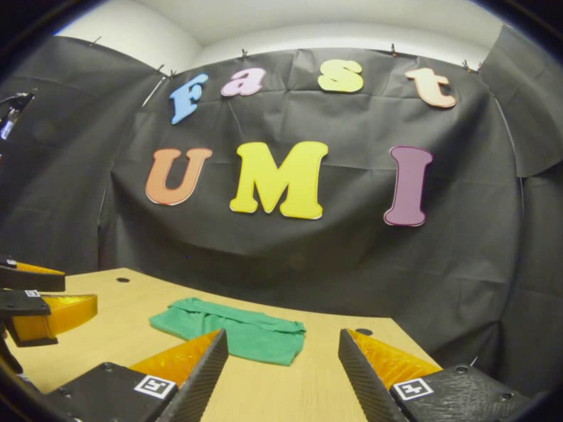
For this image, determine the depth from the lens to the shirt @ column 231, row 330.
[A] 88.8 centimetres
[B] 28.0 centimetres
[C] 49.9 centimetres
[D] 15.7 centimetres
[C]

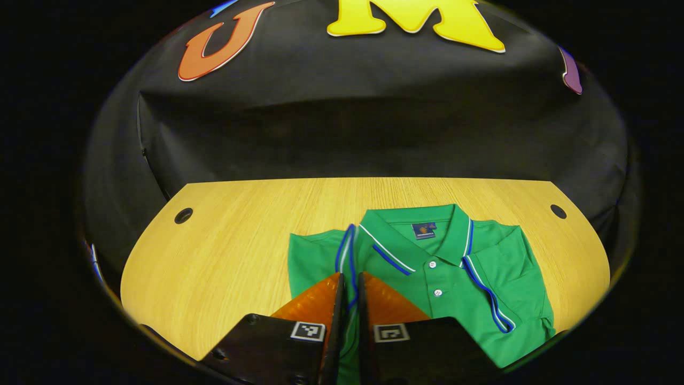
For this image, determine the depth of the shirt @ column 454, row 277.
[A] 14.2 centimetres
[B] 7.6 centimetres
[A]

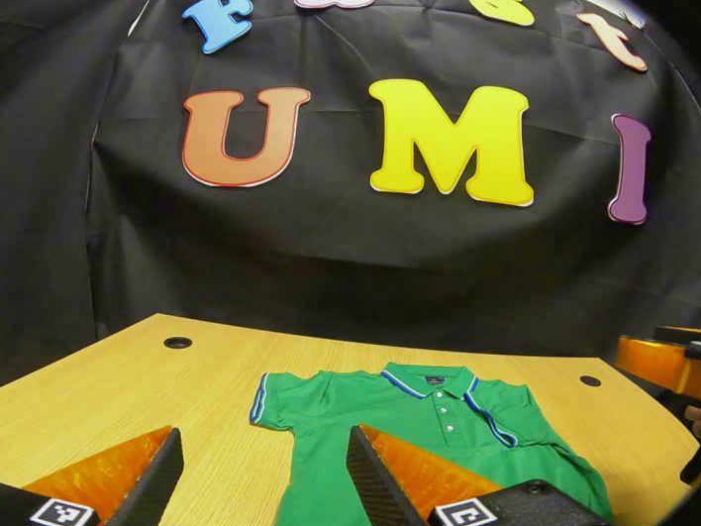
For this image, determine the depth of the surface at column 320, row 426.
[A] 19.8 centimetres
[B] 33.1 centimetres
[B]

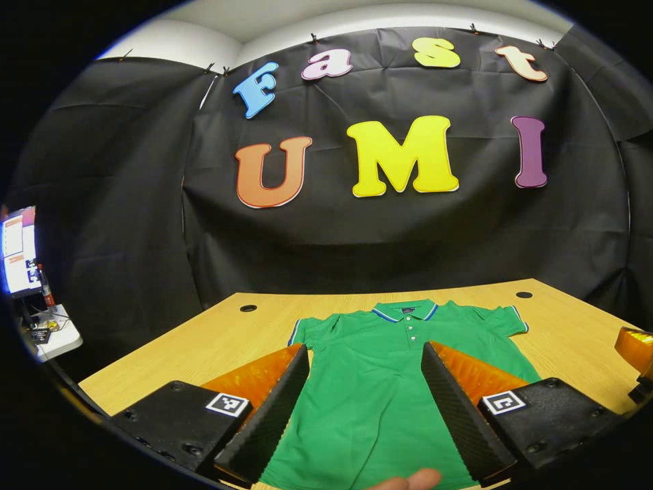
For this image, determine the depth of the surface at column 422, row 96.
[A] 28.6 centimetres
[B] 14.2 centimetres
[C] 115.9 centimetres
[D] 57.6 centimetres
[D]

